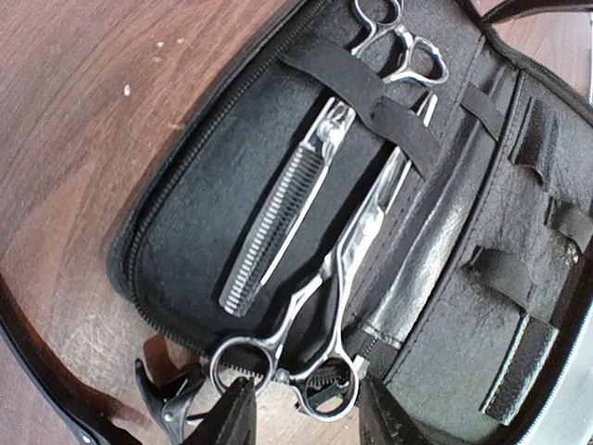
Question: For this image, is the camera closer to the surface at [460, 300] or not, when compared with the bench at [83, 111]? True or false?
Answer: False

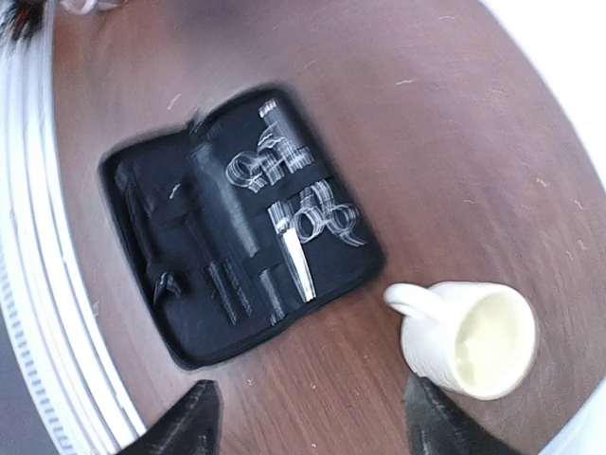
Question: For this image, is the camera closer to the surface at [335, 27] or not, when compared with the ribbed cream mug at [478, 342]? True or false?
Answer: False

